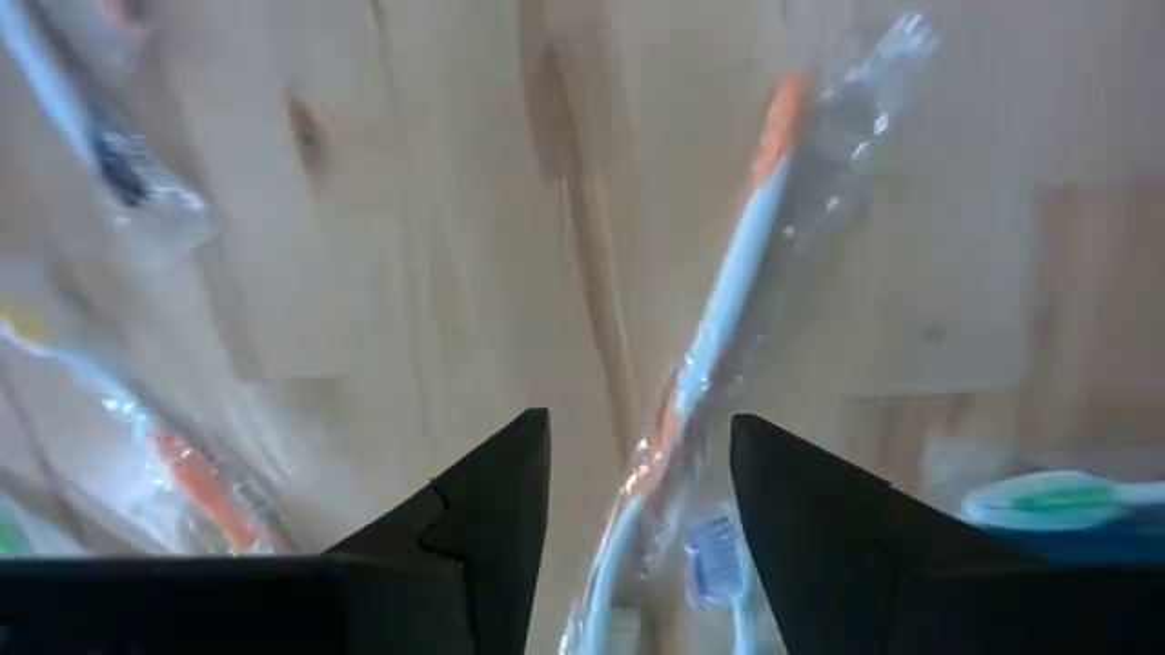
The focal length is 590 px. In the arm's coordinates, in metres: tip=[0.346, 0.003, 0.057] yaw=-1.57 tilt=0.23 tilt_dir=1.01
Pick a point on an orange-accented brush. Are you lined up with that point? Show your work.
Orange-accented brush: pixel (729, 310)
Going straight down, the gripper lands at: (662, 364)
Gap right in the picture: about 0.017 m
Gap up in the picture: about 0.016 m
Picture right, in the arm's axes = (cos(yaw), sin(yaw)) = (cos(-1.57), sin(-1.57)) = (0.001, -1.000)
Picture up, in the arm's axes = (-sin(yaw), cos(yaw)) = (1.000, 0.001)
Move = gap right * picture right + gap up * picture up = 0.017 * (0.001, -1.000) + 0.016 * (1.000, 0.001) = (0.016, -0.017) m
Goal = tip + move = (0.346, 0.003) + (0.016, -0.017) = (0.362, -0.014) m
Distance to move = sqrt(0.016^2 + (-0.017)^2) = 0.023 m
Lined up (within 0.02 m)? 0.023 >= 0.02, so no
